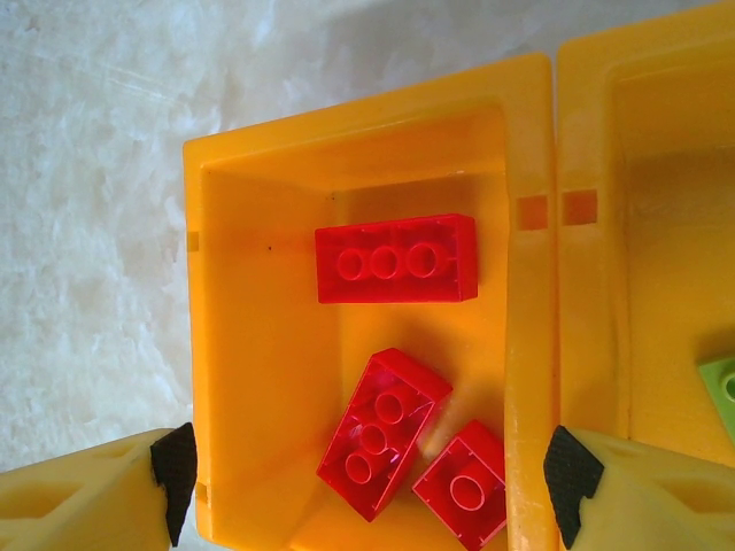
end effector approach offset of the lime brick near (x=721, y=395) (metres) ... 0.037
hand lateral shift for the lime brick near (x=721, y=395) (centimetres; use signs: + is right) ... +10.7
